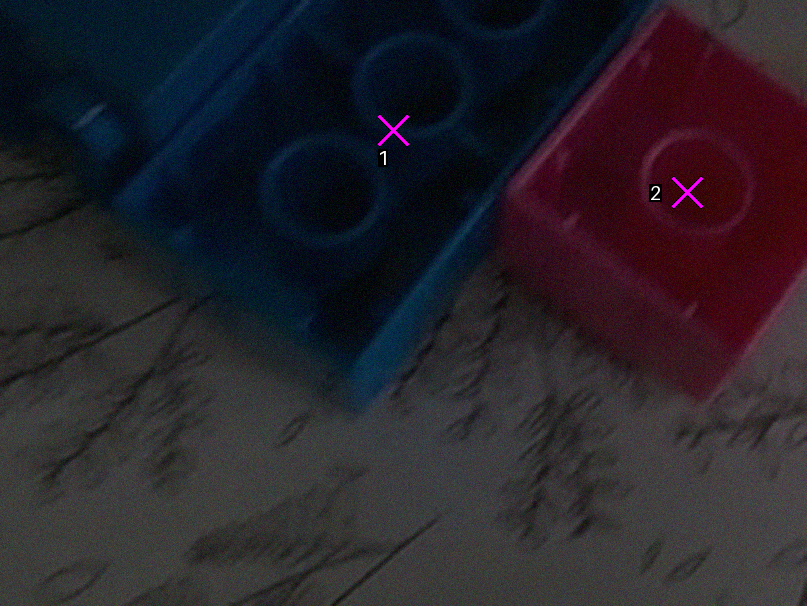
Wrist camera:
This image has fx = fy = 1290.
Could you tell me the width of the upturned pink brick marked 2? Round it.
3 centimeters
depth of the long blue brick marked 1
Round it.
14 centimeters
